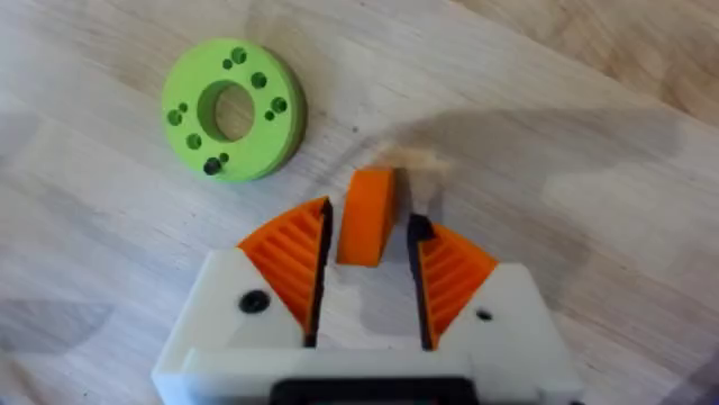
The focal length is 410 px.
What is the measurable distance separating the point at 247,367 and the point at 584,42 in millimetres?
244

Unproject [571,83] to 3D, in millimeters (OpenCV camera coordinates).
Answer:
(121, -66, 240)

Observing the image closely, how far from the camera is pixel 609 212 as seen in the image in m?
0.246

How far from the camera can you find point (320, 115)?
263 millimetres

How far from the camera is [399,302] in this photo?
27.2 cm

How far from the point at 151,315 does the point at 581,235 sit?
0.299 metres

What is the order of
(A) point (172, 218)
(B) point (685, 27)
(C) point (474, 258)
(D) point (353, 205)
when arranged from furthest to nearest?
(A) point (172, 218) > (B) point (685, 27) > (D) point (353, 205) > (C) point (474, 258)

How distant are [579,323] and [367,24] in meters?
0.227

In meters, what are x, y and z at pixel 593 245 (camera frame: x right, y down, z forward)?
(0.139, 0.030, 0.250)

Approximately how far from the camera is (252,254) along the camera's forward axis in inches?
6.59

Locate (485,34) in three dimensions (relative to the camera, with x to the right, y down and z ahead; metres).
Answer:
(0.072, -0.096, 0.243)

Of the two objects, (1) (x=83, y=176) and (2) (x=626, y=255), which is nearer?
(2) (x=626, y=255)

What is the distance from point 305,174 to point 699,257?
0.797 ft

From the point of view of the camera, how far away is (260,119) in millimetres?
249

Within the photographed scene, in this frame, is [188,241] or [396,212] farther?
[188,241]

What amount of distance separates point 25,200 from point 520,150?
351mm

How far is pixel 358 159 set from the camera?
0.264 meters

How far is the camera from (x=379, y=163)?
26.2 cm

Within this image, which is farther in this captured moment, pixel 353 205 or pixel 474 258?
pixel 353 205

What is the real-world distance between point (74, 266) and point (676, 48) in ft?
1.375

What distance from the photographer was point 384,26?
25.1 cm

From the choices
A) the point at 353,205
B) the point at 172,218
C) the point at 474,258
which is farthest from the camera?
the point at 172,218

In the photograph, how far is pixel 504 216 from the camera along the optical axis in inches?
10.04
